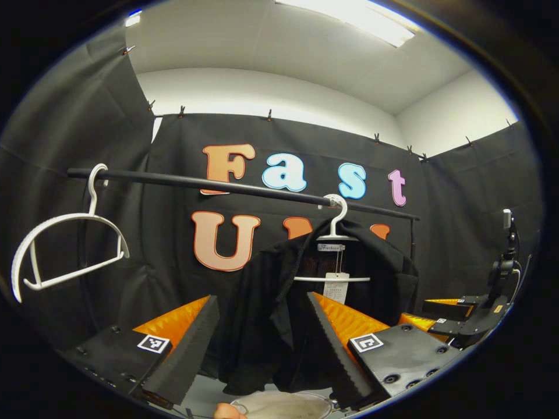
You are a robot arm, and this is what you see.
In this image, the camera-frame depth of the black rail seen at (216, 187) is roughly 28 cm.
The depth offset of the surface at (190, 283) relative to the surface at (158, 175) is 53 cm.
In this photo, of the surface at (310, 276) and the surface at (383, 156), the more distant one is the surface at (383, 156).
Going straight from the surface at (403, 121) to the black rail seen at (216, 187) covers 288 cm.
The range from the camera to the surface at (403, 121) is 194 cm.
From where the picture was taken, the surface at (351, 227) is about 34 cm away.
